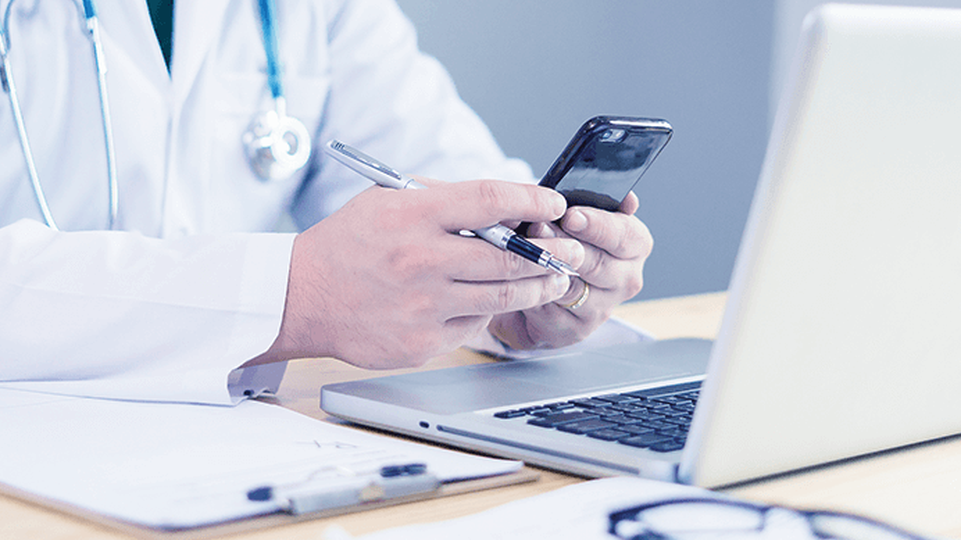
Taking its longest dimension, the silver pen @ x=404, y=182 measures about 15.2 centimeters.
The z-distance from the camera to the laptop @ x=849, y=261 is 68.2 centimeters.
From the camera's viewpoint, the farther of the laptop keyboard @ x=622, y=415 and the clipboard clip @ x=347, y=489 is the laptop keyboard.
